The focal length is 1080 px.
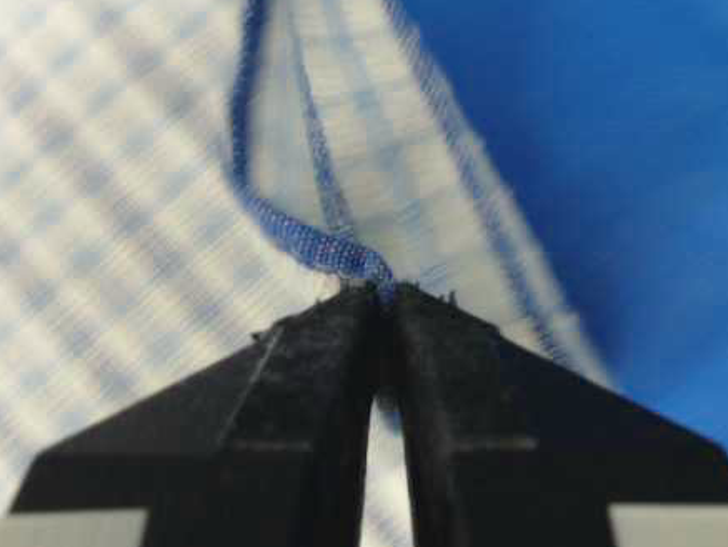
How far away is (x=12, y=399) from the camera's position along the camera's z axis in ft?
0.80

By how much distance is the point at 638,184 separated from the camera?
0.719 feet

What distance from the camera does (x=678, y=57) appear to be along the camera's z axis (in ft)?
0.72

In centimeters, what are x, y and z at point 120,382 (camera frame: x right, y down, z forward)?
(-5.3, 2.4, 23.8)

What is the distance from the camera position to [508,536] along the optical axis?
7.4 cm

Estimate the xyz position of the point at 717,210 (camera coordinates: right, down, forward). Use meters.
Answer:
(0.071, -0.013, 0.216)

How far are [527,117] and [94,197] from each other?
0.319 ft

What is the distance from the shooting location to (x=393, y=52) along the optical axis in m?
0.23

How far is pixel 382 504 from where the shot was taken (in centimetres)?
22.4

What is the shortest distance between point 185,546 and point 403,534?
0.16m

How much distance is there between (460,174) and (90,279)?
85 millimetres

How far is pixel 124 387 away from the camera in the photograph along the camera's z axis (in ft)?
0.78

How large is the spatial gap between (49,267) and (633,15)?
0.14m

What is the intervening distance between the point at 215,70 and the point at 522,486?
17.4 centimetres

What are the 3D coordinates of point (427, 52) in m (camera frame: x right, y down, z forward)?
(0.013, -0.047, 0.229)

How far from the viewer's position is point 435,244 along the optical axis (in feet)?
0.72

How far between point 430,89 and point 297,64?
2.9cm

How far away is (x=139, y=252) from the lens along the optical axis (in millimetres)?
239
